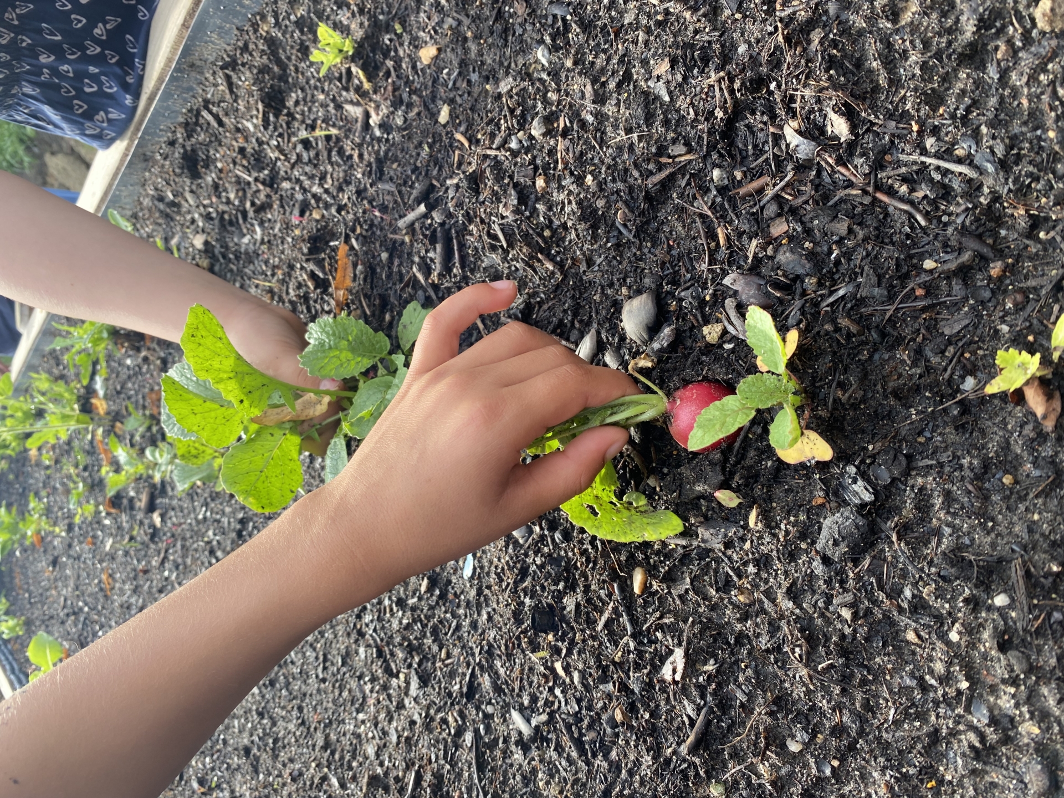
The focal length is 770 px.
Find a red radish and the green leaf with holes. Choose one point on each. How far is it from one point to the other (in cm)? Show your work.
Red radish: at (692, 408), depth ≈ 30.0 cm
Green leaf with holes: at (619, 513), depth ≈ 31.1 cm
Gap across the image ≈ 5.1 cm
Depth gap = 31.1 − 30.0 = 1.1 cm
Straight-line distance = √(gap across the image² + depth gap²) = √(5.1² + 1.1²) = 5.2 cm
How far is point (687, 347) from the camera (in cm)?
33.0
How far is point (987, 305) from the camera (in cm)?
27.8
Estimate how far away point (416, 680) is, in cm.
40.3
